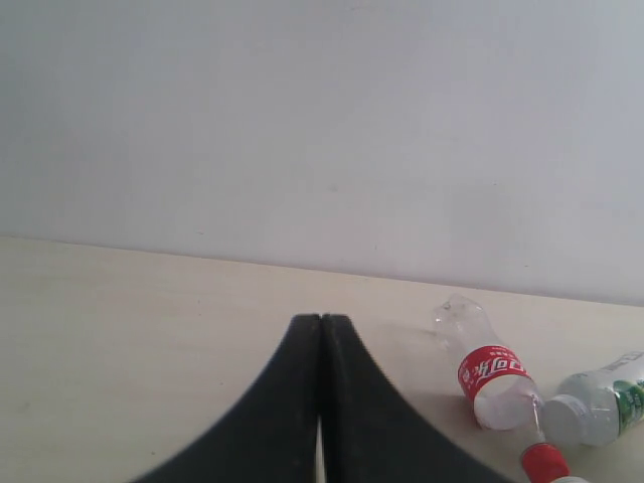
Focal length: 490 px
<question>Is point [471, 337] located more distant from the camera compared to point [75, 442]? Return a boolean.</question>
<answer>True</answer>
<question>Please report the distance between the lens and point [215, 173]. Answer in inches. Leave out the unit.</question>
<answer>25.6</answer>
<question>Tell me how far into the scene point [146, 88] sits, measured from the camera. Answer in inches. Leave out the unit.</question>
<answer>23.8</answer>
